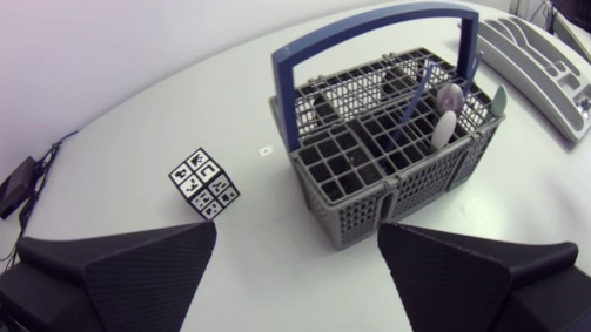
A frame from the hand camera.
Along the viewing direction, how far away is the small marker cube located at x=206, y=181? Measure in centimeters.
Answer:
31
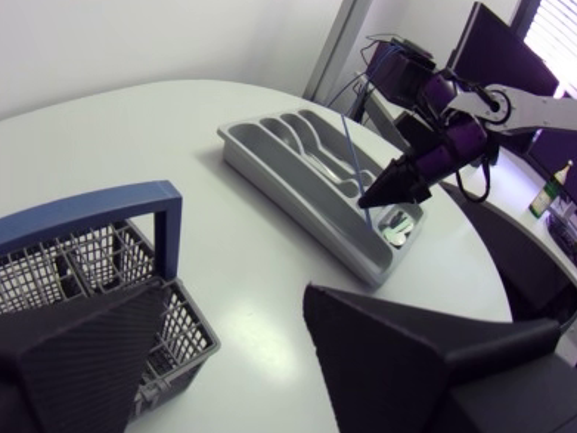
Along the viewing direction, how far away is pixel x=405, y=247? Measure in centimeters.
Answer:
54
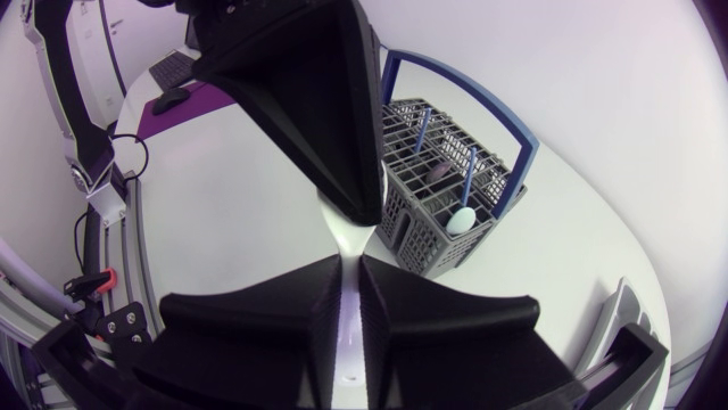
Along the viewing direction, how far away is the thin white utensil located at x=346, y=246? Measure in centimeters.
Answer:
10
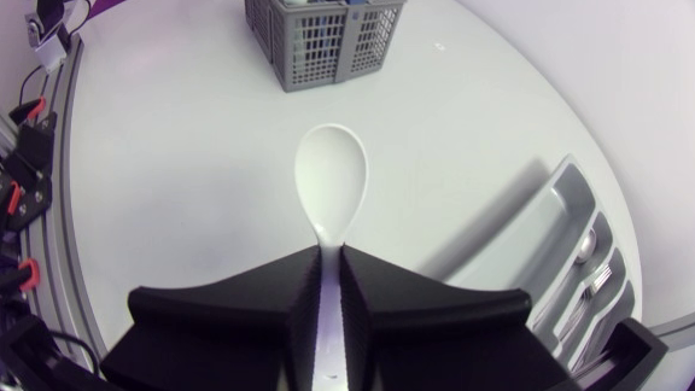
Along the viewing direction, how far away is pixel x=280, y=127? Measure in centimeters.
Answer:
29
